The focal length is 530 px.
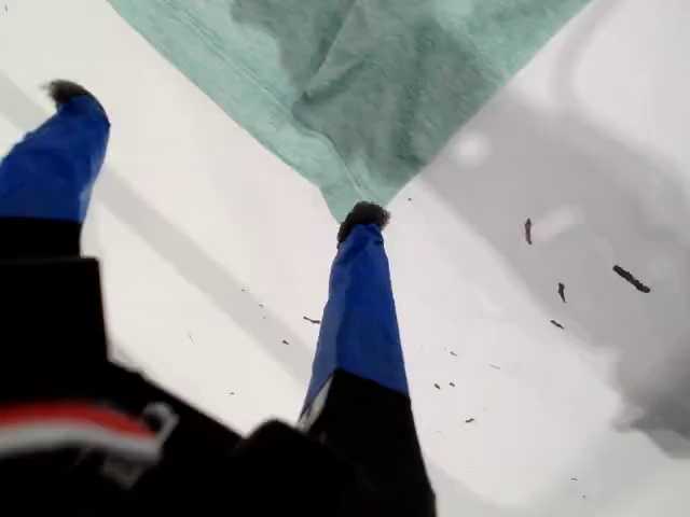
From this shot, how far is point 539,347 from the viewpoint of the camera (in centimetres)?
24.2

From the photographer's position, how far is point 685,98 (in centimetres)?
16.7

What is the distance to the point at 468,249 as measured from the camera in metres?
0.230

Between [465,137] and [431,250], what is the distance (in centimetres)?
5.7

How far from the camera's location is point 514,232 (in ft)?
0.709

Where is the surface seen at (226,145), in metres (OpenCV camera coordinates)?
(-0.055, -0.054, 0.253)

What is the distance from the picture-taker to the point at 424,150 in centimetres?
21.2

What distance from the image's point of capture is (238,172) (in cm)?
26.0

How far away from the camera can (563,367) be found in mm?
243

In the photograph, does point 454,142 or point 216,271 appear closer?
point 454,142

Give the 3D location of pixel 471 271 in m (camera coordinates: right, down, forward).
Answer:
(0.058, 0.006, 0.236)

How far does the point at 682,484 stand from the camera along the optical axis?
254mm

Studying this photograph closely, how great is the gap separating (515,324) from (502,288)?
0.020 m

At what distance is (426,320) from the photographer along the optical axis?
0.263 metres

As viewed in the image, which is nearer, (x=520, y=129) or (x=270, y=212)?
(x=520, y=129)

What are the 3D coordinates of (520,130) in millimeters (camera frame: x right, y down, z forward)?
(65, -47, 193)

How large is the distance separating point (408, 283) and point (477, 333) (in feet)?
0.133

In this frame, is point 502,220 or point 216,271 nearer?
point 502,220

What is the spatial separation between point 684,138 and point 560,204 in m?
0.044

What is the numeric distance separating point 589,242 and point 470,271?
51 millimetres

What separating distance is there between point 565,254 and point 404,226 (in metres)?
0.067
